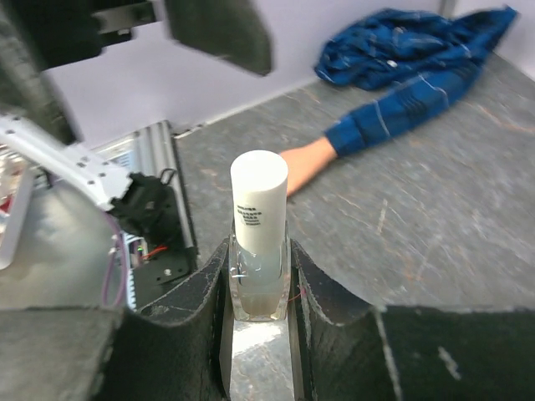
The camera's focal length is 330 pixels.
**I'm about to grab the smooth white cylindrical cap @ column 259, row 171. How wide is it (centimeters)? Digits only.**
1.4

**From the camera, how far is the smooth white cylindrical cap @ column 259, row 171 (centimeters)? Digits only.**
8.5

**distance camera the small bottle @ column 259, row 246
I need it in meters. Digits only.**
0.100

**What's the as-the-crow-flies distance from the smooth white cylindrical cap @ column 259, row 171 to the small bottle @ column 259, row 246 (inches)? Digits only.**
1.0

